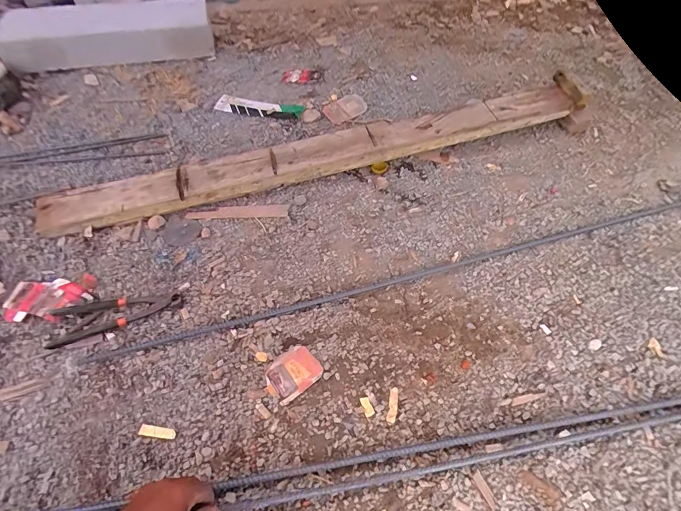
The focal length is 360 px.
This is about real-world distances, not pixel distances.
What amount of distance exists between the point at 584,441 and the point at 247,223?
2.331 ft

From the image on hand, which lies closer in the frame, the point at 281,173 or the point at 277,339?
the point at 277,339

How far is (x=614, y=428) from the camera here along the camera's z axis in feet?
1.854

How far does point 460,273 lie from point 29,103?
1.063 m

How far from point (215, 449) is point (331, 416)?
0.593 ft

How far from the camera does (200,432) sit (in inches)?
22.01

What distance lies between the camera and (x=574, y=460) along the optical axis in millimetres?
544

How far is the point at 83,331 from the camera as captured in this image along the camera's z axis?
0.622 meters

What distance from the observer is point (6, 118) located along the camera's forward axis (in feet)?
2.709

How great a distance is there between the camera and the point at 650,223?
822mm

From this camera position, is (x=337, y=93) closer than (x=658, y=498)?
No

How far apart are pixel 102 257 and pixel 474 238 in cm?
75.3

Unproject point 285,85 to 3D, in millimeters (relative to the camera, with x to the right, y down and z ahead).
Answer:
(-166, -515, 1105)

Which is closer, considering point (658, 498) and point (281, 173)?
point (658, 498)

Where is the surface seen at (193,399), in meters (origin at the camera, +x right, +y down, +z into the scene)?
(-0.236, 0.230, 0.585)

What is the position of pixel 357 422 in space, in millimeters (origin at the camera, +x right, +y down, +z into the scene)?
(26, 263, 576)

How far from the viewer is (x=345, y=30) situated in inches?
55.38

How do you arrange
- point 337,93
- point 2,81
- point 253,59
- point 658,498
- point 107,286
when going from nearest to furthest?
point 658,498
point 107,286
point 2,81
point 337,93
point 253,59

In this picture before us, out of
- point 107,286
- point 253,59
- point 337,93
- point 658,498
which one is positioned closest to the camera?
point 658,498

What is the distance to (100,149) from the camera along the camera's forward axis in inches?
32.96

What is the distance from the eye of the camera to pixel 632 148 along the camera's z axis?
0.981 meters

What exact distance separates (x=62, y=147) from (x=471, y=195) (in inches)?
37.38

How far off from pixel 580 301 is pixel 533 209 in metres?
0.237
